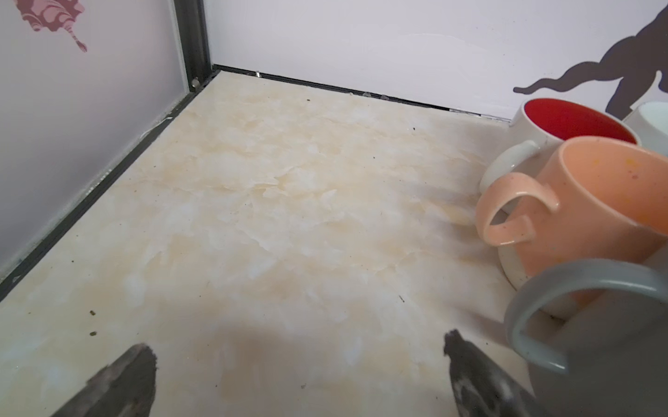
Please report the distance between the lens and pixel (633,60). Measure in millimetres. 421
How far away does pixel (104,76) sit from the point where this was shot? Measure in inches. 11.9
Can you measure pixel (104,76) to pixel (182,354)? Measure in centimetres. 29.1
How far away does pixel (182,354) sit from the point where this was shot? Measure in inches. 7.3
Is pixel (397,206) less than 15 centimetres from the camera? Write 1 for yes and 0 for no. 0
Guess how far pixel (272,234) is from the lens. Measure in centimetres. 25.4
